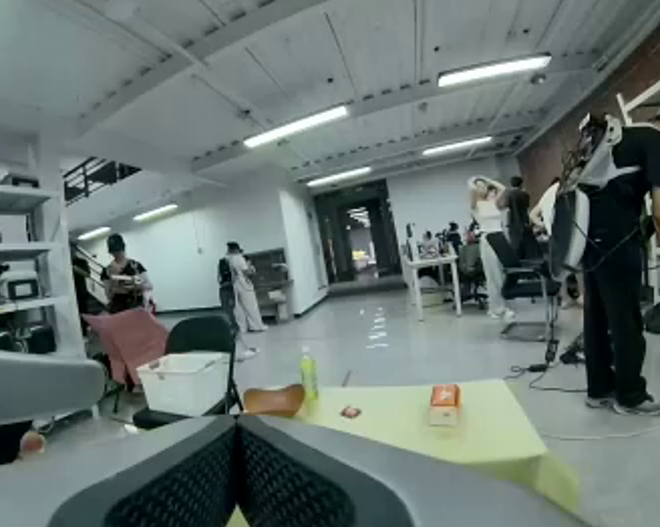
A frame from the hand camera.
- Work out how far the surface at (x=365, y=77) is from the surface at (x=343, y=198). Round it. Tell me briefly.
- About 3.1 m apart.
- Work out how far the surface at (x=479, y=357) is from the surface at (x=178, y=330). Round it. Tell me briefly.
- About 2.3 m apart.
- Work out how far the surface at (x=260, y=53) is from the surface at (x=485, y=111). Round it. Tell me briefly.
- About 4.0 m apart.
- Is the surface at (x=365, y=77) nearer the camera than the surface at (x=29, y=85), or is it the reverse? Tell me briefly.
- The surface at (x=29, y=85), I think.
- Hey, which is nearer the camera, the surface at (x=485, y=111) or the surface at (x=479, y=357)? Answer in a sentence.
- The surface at (x=479, y=357) is closer to the camera.
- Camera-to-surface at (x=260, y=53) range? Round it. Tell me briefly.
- 2.3 m, roughly.
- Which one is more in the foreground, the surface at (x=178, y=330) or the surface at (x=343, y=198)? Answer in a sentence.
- The surface at (x=178, y=330) is nearer the lens.
